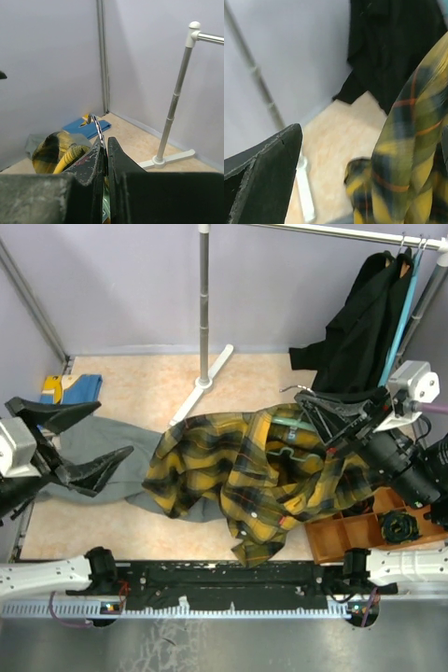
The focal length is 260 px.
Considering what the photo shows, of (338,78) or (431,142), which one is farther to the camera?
(338,78)

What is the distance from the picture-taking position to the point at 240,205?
8.8 centimetres

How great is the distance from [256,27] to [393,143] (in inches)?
23.98

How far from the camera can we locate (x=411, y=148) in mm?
313

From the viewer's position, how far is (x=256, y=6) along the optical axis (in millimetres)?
745

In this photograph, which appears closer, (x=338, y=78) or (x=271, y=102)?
(x=271, y=102)

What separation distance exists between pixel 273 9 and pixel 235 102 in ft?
0.985

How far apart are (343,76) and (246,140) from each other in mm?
444

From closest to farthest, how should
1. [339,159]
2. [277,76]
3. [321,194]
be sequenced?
[321,194], [339,159], [277,76]

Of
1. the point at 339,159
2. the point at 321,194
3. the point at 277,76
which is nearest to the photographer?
the point at 321,194

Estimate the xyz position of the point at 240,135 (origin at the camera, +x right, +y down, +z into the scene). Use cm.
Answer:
(-29.9, 7.3, 86.1)

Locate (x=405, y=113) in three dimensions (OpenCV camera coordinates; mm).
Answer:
(85, 1, 307)

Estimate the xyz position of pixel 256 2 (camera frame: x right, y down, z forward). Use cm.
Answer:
(-22.2, -30.8, 74.2)

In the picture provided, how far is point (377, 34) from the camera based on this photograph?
0.791m

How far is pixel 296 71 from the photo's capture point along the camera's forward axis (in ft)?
3.003

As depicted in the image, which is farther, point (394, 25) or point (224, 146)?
point (224, 146)

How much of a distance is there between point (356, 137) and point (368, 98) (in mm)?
193

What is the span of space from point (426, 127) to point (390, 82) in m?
0.495

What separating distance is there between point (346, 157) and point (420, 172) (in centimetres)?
47.2

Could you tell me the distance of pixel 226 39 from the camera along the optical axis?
28.64 inches

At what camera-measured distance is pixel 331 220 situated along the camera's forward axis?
66.8 centimetres

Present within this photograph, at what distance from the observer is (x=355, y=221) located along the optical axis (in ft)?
1.827

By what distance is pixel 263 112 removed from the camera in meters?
0.884
